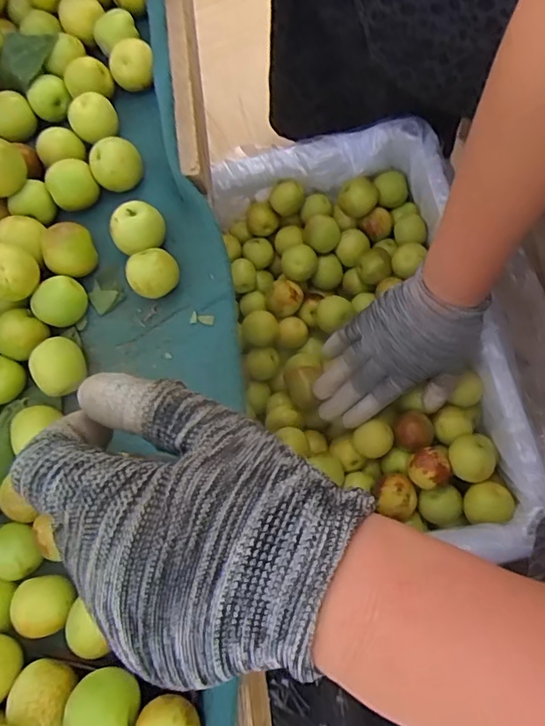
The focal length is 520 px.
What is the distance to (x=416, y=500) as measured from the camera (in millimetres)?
463

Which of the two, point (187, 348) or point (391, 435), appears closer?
point (187, 348)

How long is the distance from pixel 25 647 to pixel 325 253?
1.417 ft

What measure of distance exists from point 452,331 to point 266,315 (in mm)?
192

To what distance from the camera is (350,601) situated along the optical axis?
0.147 metres

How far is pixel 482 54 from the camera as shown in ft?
1.278

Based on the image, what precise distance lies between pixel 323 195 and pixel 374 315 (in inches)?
7.41

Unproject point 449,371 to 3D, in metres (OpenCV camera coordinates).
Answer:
(0.151, 0.007, 0.444)

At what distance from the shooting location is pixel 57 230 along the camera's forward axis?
36.8 cm

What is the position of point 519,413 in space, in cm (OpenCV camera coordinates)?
(20.6, 4.2, 43.3)

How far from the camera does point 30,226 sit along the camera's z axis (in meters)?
0.375

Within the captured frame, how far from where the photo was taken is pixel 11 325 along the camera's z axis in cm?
35.9

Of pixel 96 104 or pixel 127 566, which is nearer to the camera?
pixel 127 566

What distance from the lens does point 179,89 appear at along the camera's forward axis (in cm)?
40.1

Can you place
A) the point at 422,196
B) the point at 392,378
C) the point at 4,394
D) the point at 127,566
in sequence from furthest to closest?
the point at 422,196
the point at 392,378
the point at 4,394
the point at 127,566

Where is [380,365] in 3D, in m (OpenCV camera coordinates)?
(0.094, 0.002, 0.457)

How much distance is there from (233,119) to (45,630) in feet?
2.602

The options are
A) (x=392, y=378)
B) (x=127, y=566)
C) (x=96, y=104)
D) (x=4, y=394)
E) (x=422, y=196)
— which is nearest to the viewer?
(x=127, y=566)

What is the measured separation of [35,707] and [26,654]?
33mm

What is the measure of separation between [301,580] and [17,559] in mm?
246

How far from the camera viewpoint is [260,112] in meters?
0.875

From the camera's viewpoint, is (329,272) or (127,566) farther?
(329,272)

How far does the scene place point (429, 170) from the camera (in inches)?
19.98
